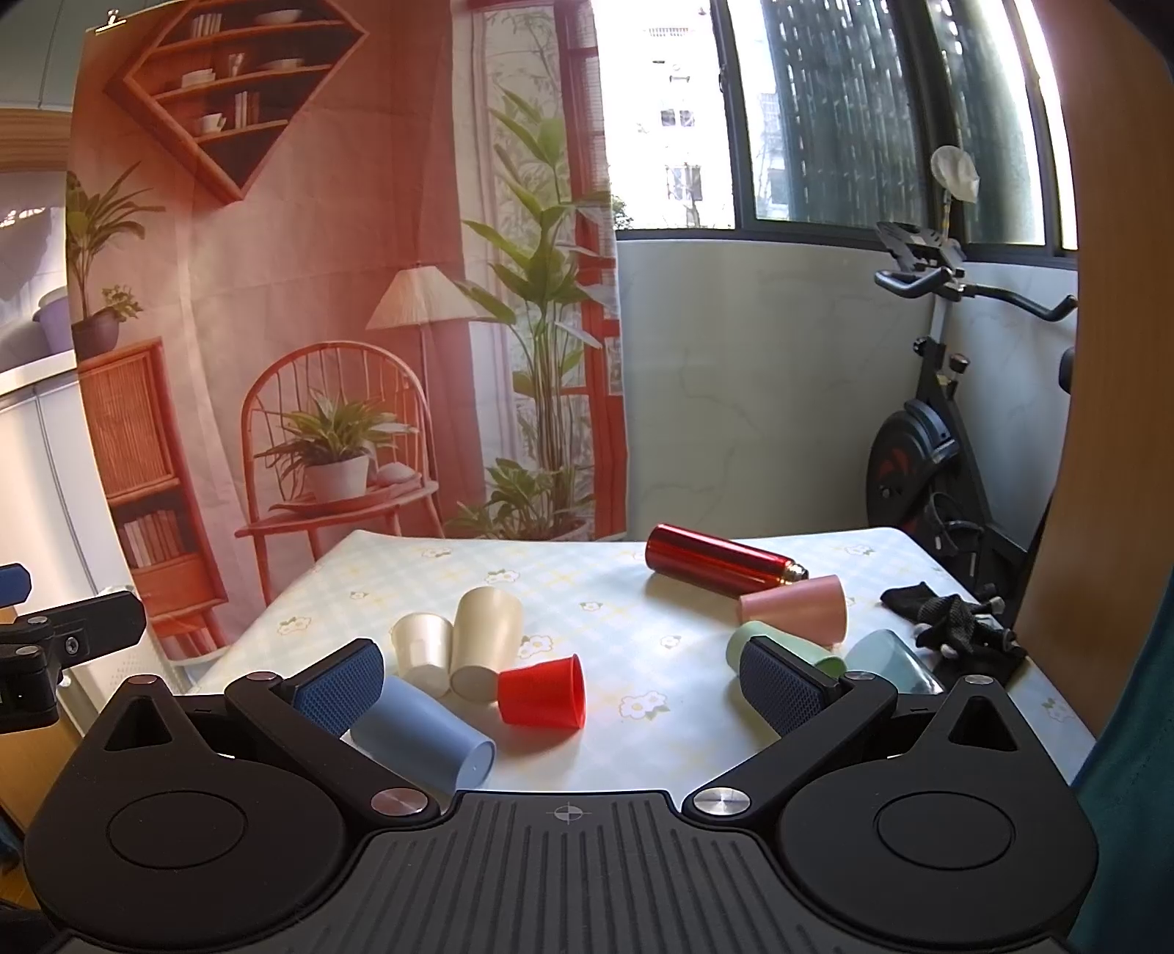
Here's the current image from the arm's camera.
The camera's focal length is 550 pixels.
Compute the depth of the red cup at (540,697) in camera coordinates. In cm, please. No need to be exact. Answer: About 41 centimetres.
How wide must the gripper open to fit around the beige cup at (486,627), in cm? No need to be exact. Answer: Somewhere near 6 centimetres.
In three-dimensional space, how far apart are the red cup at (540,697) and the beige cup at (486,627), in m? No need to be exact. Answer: Estimated: 0.10 metres.
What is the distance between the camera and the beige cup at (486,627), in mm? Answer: 482 millimetres.
